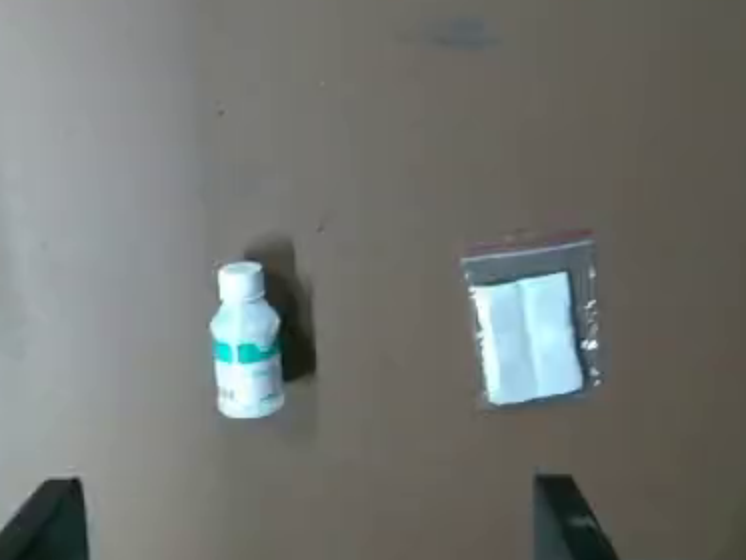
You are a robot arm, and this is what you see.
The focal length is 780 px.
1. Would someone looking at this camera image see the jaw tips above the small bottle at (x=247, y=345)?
No.
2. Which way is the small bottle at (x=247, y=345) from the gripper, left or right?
To center on the small bottle at (x=247, y=345), the arm must translate left.
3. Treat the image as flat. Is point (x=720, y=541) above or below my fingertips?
Point (x=720, y=541) appears below the fingertips in the image.
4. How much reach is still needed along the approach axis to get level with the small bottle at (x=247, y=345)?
Ignoring sideways offset, the small bottle at (x=247, y=345) is ahead of the fingertips along the gripper's pointing direction by 0.344 meters.
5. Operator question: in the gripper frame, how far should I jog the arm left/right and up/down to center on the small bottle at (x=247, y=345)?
The in-plane displacement from the gripper axis to the small bottle at (x=247, y=345) amounts to 0.066 meters to the left and 0.071 meters down.
